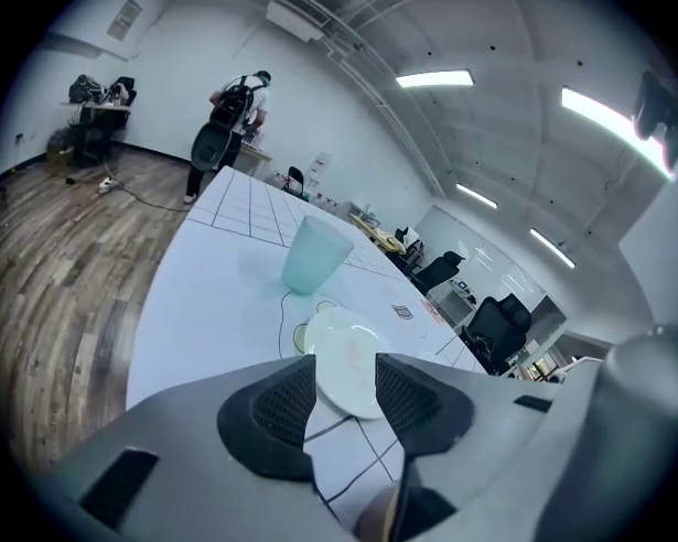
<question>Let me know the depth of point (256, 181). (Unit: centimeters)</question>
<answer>~60.6 centimeters</answer>
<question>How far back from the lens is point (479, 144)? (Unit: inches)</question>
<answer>~102.2 inches</answer>
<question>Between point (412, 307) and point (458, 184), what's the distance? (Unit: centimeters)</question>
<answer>~497.4 centimeters</answer>
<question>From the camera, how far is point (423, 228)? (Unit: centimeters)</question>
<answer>~536.8 centimeters</answer>
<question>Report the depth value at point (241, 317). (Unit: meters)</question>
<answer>~0.155 meters</answer>
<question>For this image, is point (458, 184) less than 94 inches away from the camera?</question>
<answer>no</answer>
